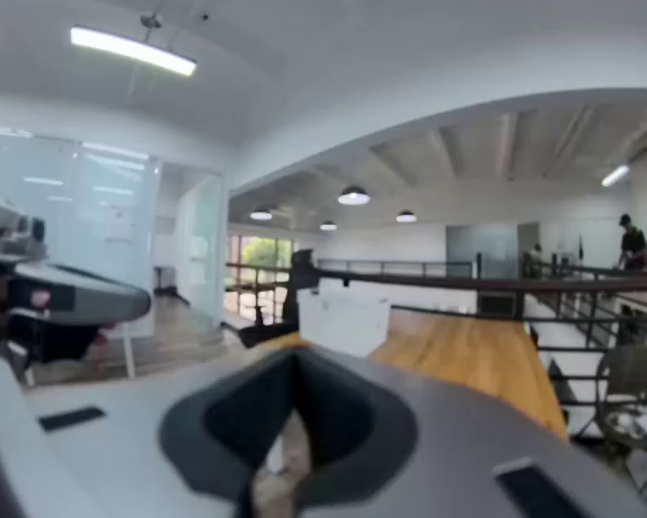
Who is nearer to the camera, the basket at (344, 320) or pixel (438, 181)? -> the basket at (344, 320)
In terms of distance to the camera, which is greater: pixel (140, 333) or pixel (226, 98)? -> pixel (226, 98)
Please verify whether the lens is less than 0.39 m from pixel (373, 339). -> no
